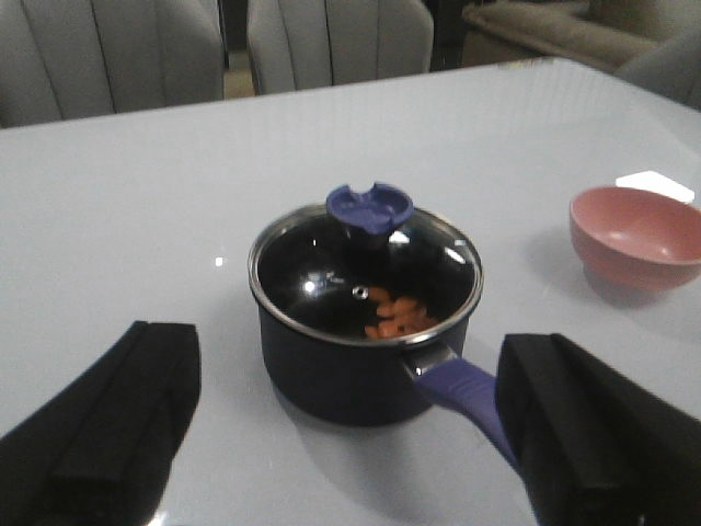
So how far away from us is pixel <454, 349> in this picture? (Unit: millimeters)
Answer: 363 mm.
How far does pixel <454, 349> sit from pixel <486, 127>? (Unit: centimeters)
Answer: 53.3 cm.
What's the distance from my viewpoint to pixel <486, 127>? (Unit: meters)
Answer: 0.818 m.
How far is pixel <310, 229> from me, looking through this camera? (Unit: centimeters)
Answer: 42.8 cm.
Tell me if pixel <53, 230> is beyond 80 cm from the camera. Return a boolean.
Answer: False
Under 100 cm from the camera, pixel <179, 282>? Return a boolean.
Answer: True
